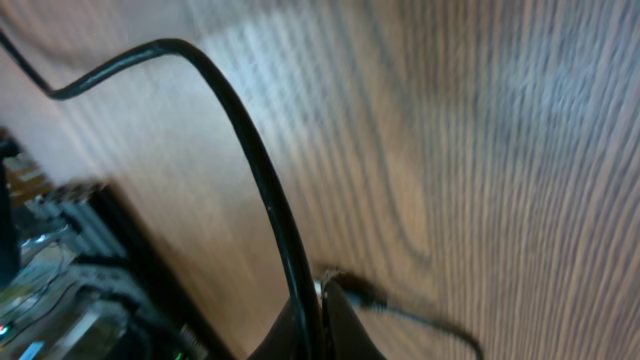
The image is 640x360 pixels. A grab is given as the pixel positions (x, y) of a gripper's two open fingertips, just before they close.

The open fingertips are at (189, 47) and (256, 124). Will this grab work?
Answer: No

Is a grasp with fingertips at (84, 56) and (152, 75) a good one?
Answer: No

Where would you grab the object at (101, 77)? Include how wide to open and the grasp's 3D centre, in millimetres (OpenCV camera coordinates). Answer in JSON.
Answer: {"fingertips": [[95, 35], [134, 95]], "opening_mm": 29, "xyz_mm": [-99, -55, 154]}

